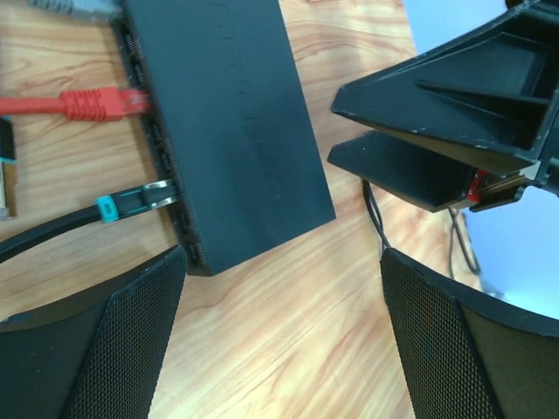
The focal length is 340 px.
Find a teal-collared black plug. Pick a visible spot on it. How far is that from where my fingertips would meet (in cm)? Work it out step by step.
Where the fingertips would meet: at (282, 259), depth ~ 14.9 cm
Teal-collared black plug: at (128, 202), depth ~ 14.5 cm
Ahead = object depth - fingertip depth = 14.5 - 14.9 = -0.4 cm
Right of the fingertips ~ -6.6 cm
Down from the fingertips ~ -2.4 cm
Distance = sqrt(ahead**2 + right**2 + down**2) = sqrt((-0.4)**2 + (-6.6)**2 + (-2.4)**2) = 7.0 cm
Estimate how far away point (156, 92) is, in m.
0.152
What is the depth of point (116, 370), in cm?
8.9
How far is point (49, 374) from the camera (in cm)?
6.4
